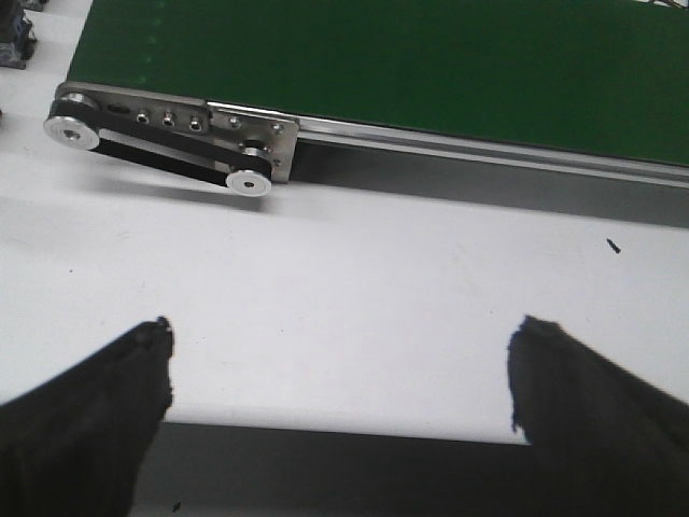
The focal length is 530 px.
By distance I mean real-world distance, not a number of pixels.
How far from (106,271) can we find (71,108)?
96 millimetres

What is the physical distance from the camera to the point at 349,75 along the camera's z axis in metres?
0.324

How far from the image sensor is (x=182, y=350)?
0.998 ft

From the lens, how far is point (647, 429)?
7.2cm

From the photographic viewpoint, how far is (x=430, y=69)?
0.337m

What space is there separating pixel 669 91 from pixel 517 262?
6.14 inches

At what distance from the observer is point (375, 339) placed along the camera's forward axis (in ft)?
1.071

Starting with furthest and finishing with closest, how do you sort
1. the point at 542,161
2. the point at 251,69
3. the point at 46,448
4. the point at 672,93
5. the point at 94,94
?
the point at 672,93
the point at 542,161
the point at 251,69
the point at 94,94
the point at 46,448

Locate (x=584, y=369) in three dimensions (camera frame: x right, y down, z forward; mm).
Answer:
(39, 22, 87)

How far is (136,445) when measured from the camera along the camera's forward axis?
93 millimetres

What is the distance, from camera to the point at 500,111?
0.332 m

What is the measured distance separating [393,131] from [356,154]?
0.244ft

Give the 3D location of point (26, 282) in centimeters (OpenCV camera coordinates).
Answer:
(-18.3, 2.8, 30.5)

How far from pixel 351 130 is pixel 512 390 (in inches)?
8.95

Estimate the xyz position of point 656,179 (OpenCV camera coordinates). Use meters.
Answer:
(0.205, -0.036, 0.351)

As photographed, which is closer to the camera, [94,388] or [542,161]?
[94,388]

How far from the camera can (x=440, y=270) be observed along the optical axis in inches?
14.01

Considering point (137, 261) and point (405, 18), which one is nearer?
point (137, 261)

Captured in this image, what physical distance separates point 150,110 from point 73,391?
0.250m

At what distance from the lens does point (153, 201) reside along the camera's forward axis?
34.2 centimetres

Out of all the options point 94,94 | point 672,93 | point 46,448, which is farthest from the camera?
point 672,93

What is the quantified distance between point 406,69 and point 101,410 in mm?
294
